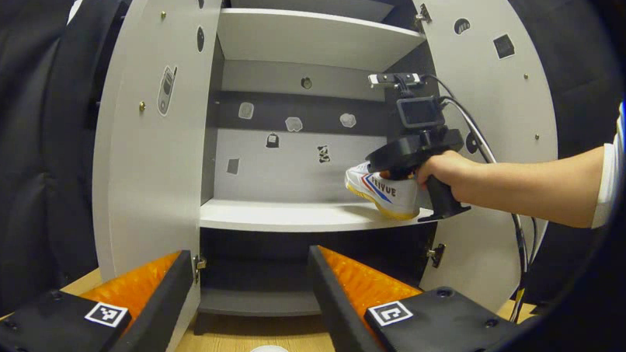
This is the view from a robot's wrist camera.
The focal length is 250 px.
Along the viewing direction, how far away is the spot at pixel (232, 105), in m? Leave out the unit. 0.595
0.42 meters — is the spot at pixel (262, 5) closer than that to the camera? No.
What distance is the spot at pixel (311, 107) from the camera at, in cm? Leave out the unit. 64.5
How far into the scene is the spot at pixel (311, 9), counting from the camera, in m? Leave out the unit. 0.570
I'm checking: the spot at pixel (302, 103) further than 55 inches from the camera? No.
